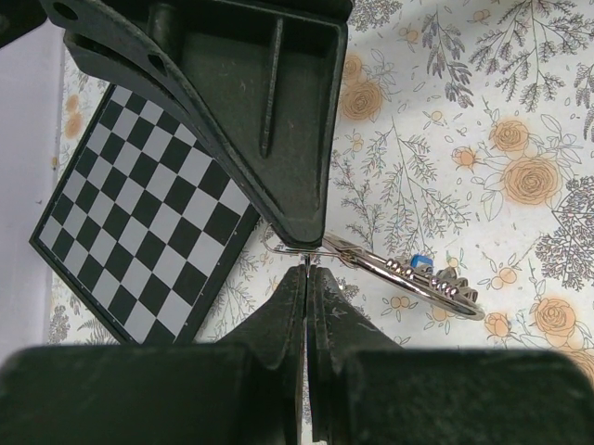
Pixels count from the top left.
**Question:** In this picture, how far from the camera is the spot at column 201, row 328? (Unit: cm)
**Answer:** Somewhere near 42.7 centimetres.

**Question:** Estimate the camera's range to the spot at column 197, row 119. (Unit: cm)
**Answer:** The spot at column 197, row 119 sits about 14.2 centimetres away.

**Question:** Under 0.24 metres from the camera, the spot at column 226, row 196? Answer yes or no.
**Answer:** No

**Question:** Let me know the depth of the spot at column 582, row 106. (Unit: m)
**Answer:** The spot at column 582, row 106 sits about 0.298 metres away.

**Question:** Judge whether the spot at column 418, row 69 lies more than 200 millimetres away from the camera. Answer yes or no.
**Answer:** Yes

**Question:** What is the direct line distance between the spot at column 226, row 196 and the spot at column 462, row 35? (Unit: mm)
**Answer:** Roughly 273 millimetres in a straight line.

